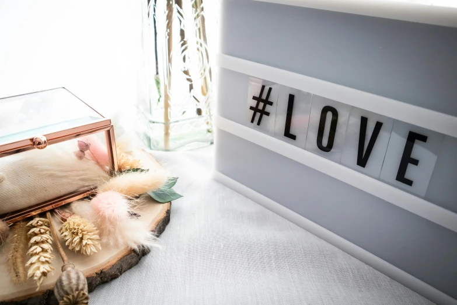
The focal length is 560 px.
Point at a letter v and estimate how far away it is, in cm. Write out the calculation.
Pixel: (370, 142)
Edges: (361, 166), (367, 119)
Span in pixels = sqrt((367 - 361)^2 + (166 - 119)^2) = 47 px
Real span: about 4.2 cm
Depth = focal length * real span / span in pixels = 560 * 4.2 / 47 = 50.0 cm
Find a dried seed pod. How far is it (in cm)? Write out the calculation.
Pixel: (71, 287)
Edges: (67, 263), (74, 304)
Span in pixels = sqrt((74 - 67)^2 + (304 - 263)^2) = 42 px
Real span: about 3.2 cm
Depth = focal length * real span / span in pixels = 560 * 3.2 / 42 = 42.7 cm
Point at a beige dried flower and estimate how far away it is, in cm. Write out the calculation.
Pixel: (39, 250)
Edges: (37, 290), (39, 218)
Span in pixels = sqrt((39 - 37)^2 + (290 - 218)^2) = 72 px
Real span: about 6.1 cm
Depth = focal length * real span / span in pixels = 560 * 6.1 / 72 = 47.4 cm
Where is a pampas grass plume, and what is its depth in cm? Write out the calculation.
Pixel: (135, 183)
Edges: (98, 188), (166, 178)
Span in pixels = sqrt((166 - 98)^2 + (188 - 178)^2) = 69 px
Real span: about 6.9 cm
Depth = focal length * real span / span in pixels = 560 * 6.9 / 69 = 56.0 cm
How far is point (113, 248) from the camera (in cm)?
50.5
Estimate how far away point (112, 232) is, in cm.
51.0
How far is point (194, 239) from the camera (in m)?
0.545
